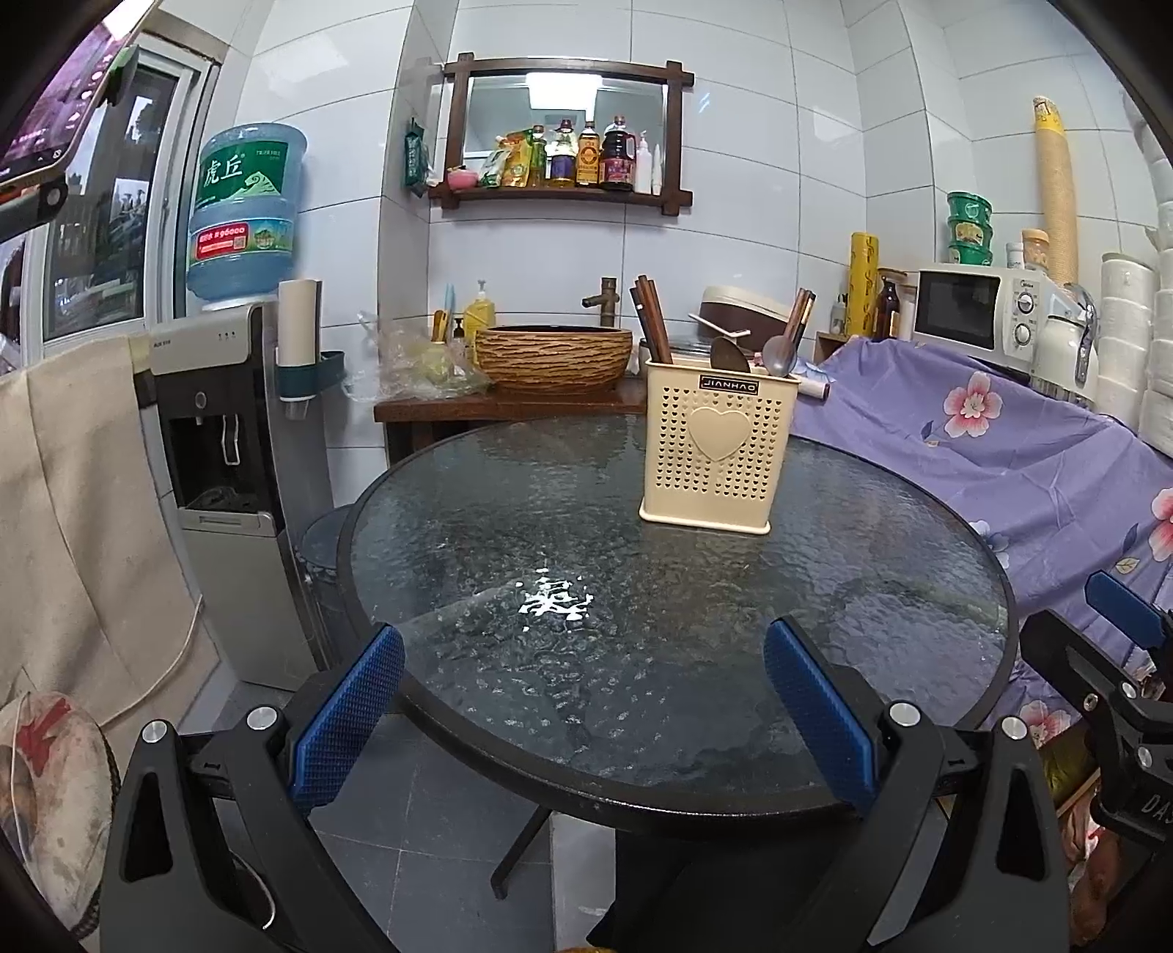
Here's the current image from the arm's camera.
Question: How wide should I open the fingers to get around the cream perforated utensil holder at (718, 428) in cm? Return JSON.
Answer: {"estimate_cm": 13.0}

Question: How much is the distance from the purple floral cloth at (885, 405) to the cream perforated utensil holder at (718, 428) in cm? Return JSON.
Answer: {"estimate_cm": 83.5}

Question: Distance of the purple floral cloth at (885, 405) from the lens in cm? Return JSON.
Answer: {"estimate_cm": 92.3}

